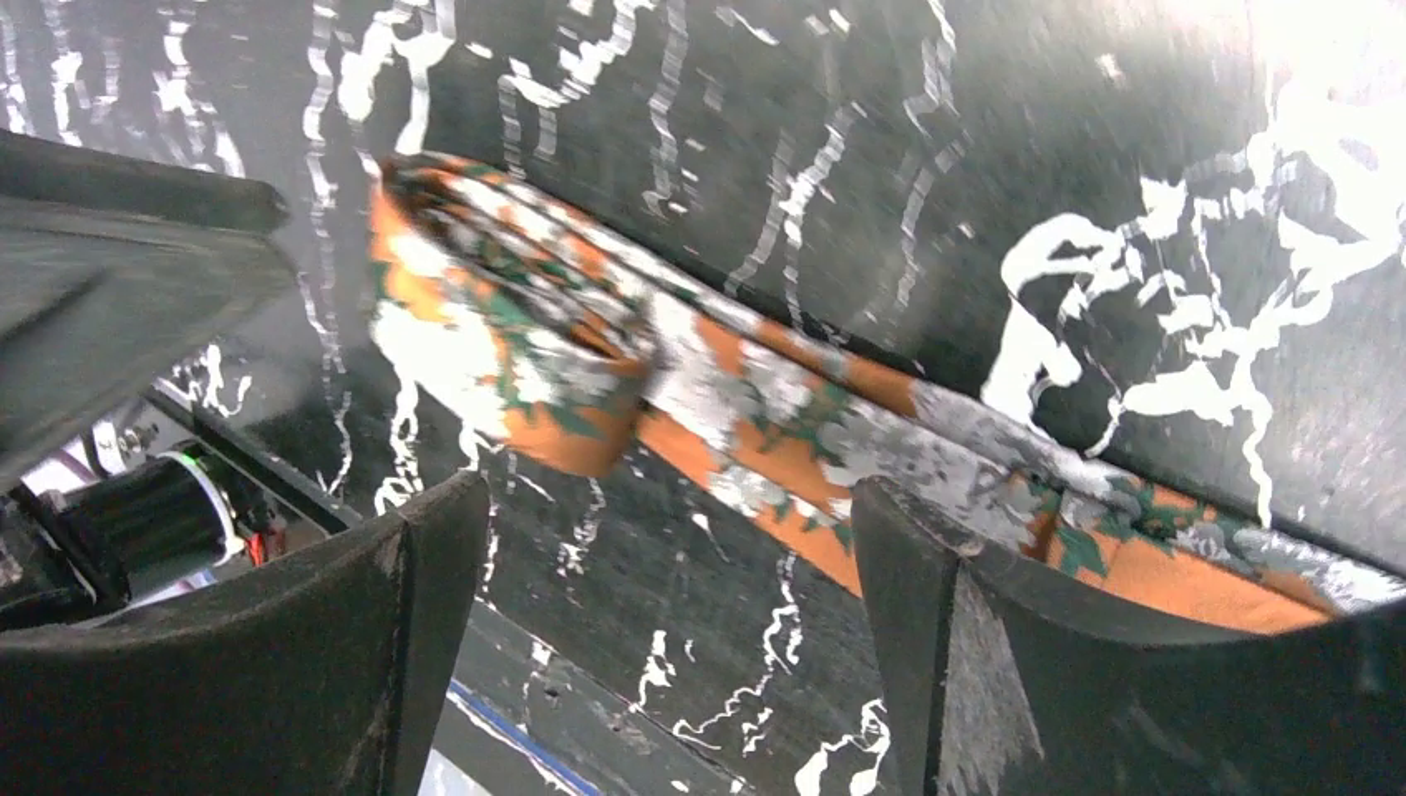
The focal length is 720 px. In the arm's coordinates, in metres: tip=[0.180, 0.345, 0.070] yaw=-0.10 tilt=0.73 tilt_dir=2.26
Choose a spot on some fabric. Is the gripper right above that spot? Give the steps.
Fabric: pixel (597, 352)
Where the gripper would land: (758, 422)
Offset right in the picture ≈ -0.035 m
Offset up in the picture ≈ 0.018 m
Picture right, in the arm's axes = (cos(yaw), sin(yaw)) = (cos(-0.10), sin(-0.10)) = (0.995, -0.100)
Picture up, in the arm's axes = (-sin(yaw), cos(yaw)) = (0.100, 0.995)
Move = offset right * picture right + offset up * picture up = -0.035 * (0.995, -0.100) + 0.018 * (0.100, 0.995) = (-0.033, 0.021) m
Target = tip + move = (0.180, 0.345) + (-0.033, 0.021) = (0.147, 0.366) m
Length of the move = sqrt((-0.033)^2 + 0.021^2) = 0.039 m
Lined up (within 0.02 m)? 0.039 >= 0.02, so no
